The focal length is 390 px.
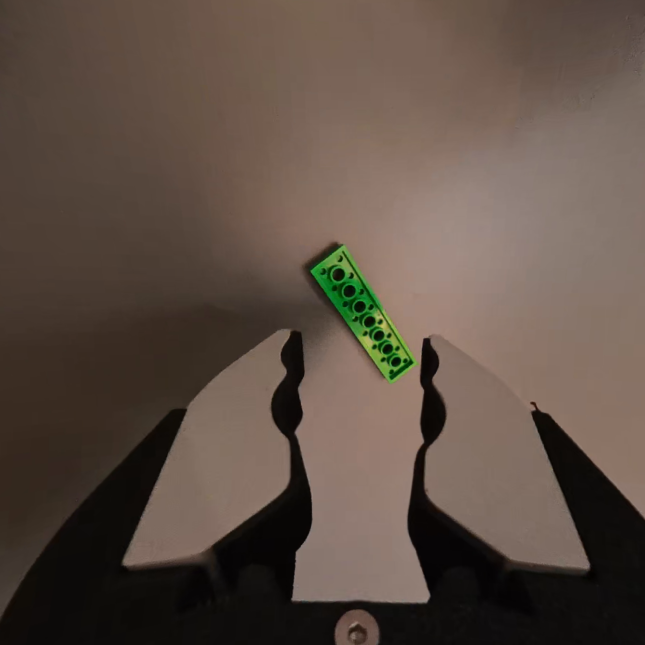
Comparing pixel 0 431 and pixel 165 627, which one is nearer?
pixel 165 627

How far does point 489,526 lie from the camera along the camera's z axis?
60 mm

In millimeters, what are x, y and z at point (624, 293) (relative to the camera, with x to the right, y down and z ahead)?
(169, -16, 202)

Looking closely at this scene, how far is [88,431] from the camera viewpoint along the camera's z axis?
0.495 ft

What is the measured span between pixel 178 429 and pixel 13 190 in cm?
9.0

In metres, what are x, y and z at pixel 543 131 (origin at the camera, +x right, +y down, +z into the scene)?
(0.092, -0.078, 0.161)

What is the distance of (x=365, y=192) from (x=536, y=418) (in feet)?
0.335

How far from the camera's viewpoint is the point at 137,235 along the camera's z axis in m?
0.136

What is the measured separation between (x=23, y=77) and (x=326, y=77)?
8.3 cm

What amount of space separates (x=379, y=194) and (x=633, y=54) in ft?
0.405

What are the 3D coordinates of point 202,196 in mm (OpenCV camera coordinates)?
(-38, -40, 138)

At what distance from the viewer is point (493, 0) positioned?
5.59 inches

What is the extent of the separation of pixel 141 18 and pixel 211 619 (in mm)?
144

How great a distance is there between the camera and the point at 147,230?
0.137m

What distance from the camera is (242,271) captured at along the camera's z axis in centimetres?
14.8

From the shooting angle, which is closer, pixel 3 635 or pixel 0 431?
pixel 3 635

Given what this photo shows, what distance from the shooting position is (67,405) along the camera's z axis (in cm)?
14.6

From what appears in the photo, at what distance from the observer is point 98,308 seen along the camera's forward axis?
0.139m

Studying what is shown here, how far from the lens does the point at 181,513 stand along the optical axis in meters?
0.068

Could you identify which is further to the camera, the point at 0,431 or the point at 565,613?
the point at 0,431

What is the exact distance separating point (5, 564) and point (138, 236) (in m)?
0.142
